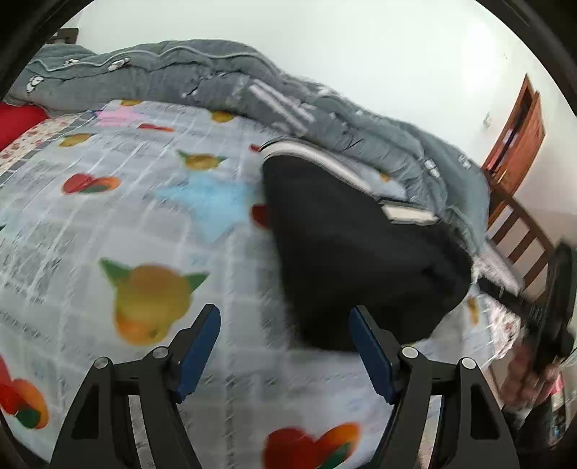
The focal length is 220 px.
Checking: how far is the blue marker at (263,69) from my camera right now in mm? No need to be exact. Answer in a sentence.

I don't see a blue marker.

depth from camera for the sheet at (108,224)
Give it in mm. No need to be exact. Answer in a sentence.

As far as I can tell, the sheet at (108,224) is 150 mm from the camera.

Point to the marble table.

I can't tell, because I don't see any marble table.

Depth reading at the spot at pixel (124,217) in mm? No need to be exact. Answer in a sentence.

The range from the camera to the spot at pixel (124,217) is 163 mm.

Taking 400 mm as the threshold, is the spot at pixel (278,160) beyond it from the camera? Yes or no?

No.

